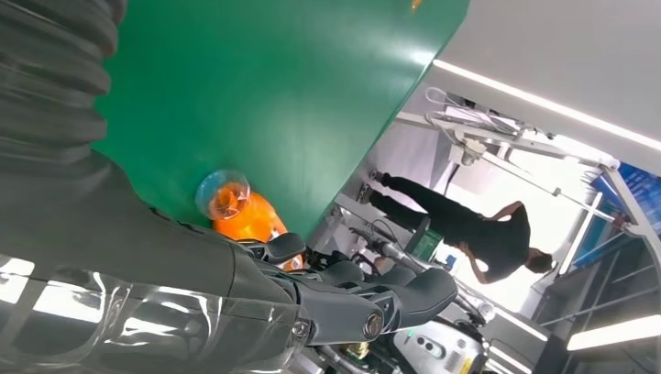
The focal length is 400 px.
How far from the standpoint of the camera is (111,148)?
0.954 ft

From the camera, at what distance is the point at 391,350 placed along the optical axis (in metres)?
1.38

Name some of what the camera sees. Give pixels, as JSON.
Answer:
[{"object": "held bottle", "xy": [239, 213]}]

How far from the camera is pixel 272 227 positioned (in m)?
0.46

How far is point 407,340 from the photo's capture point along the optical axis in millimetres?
1378
